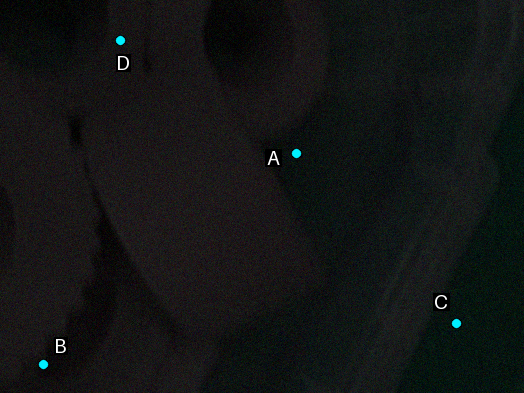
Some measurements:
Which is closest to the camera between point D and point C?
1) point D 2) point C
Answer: 1) point D
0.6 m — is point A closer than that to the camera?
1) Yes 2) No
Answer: 1) Yes
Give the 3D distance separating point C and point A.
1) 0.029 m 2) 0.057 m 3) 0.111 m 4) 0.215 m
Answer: 4) 0.215 m
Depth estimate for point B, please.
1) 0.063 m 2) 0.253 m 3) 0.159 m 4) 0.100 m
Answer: 2) 0.253 m
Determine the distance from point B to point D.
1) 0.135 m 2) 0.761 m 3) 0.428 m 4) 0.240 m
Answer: 1) 0.135 m
